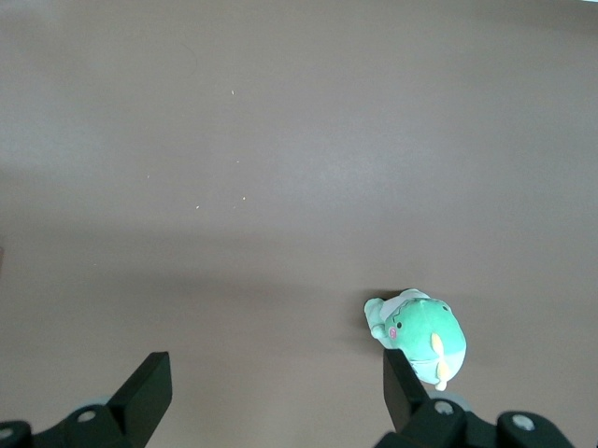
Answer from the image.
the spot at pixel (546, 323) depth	0.65 metres
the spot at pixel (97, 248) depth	0.63 metres
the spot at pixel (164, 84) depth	0.60 metres
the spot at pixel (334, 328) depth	0.65 metres
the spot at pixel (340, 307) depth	0.64 metres
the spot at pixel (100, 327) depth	0.64 metres
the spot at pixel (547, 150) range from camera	0.63 metres
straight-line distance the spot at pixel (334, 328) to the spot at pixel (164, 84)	0.51 metres
